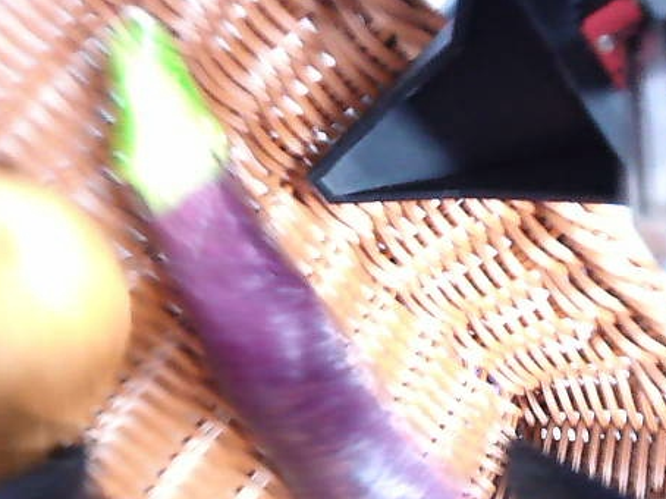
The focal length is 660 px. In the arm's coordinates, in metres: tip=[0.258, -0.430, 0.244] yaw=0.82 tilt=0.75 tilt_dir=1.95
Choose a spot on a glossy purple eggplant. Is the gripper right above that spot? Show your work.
Glossy purple eggplant: at (319, 413)
Where the gripper would land: (241, 474)
Offset right in the picture: about 0.022 m
Offset up in the picture: about 0.018 m
Picture right, in the arm's axes = (cos(yaw), sin(yaw)) = (cos(0.82), sin(0.82)) = (0.682, 0.731)
Picture up, in the arm's axes = (-sin(yaw), cos(yaw)) = (-0.731, 0.682)
Move = offset right * picture right + offset up * picture up = 0.022 * (0.682, 0.731) + 0.018 * (-0.731, 0.682) = (0.002, 0.028) m
Goal = tip + move = (0.258, -0.430) + (0.002, 0.028) = (0.260, -0.402) m
Length of the move = sqrt(0.002^2 + 0.028^2) = 0.028 m
Lined up (within 0.02 m)? 0.028 >= 0.02, so no
